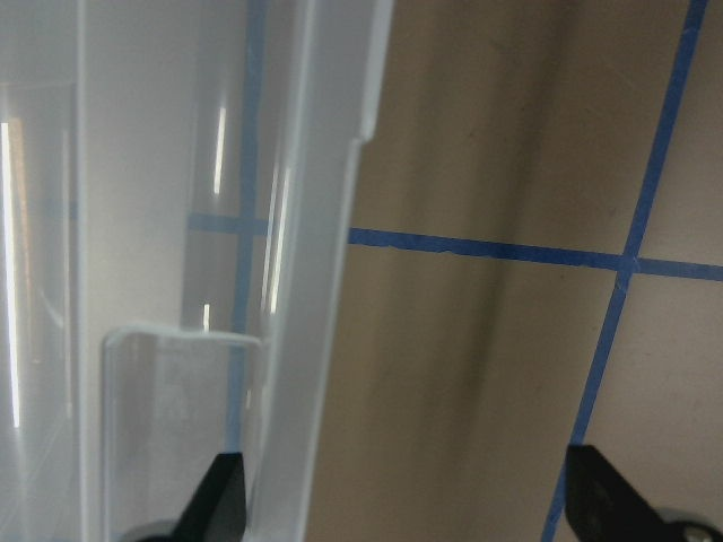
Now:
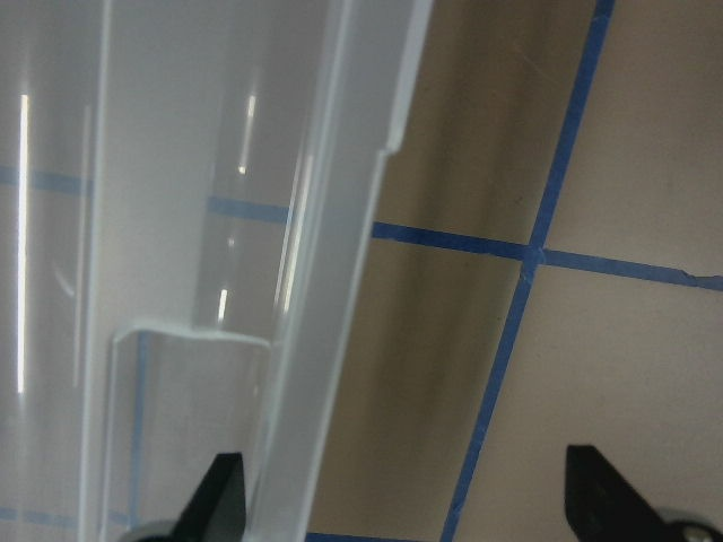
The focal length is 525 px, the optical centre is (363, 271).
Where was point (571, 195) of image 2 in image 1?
[664, 204]
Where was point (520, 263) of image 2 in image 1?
[615, 273]
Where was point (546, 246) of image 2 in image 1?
[640, 255]
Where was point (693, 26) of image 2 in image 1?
out of view
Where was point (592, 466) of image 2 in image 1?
on the gripper
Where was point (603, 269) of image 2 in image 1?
[697, 274]
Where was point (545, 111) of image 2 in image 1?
[637, 123]
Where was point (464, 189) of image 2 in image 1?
[559, 203]
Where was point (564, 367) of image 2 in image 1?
[659, 374]
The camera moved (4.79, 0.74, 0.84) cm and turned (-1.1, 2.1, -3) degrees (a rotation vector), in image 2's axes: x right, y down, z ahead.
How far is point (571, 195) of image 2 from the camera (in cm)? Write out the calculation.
Same point in image 1: (664, 204)
Lens distortion: small
Without the rotation = (664, 204) rotated by (1.1, -2.1, 3) degrees = (643, 210)
Parallax in x = 643 - 571 = 72 px
Pixels from centre = 643 - 363 = 280 px
Depth = (focal length × move right - pixels from centre × move ahead) / parallax = (525 × 4.79 - 280 × 0.84) / 72 = (2514.75 - 235.2) / 72 = 2279.55 / 72 = 31.7 cm
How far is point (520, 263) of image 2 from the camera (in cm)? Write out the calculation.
Same point in image 1: (615, 273)
Lens distortion: small
Without the rotation = (615, 273) rotated by (1.1, -2.1, 3) degrees = (592, 275)
Parallax in x = 592 - 520 = 72 px
Pixels from centre = 592 - 363 = 229 px
Depth = (focal length × move right - pixels from centre × move ahead) / parallax = (525 × 4.79 - 229 × 0.84) / 72 = (2514.75 - 192.36) / 72 = 2322.39 / 72 = 32.3 cm
